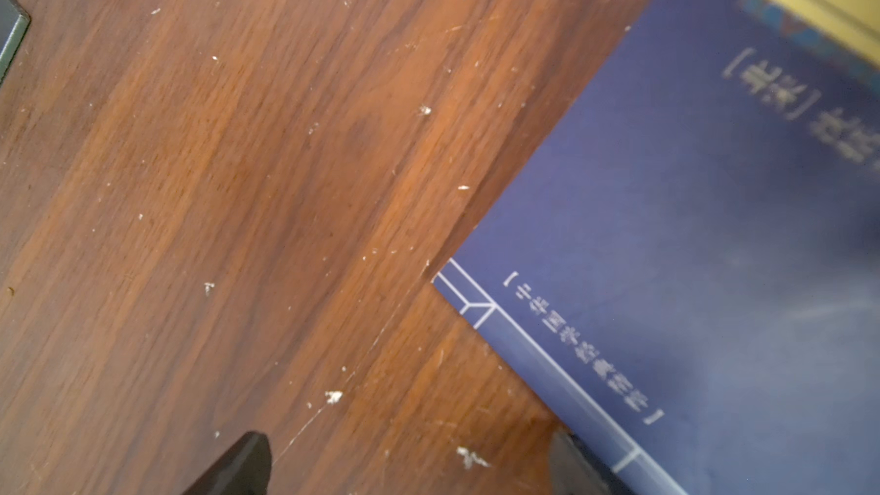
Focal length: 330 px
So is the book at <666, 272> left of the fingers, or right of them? right
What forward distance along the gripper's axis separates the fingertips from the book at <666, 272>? about 10 mm
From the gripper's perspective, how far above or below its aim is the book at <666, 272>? 43 mm up
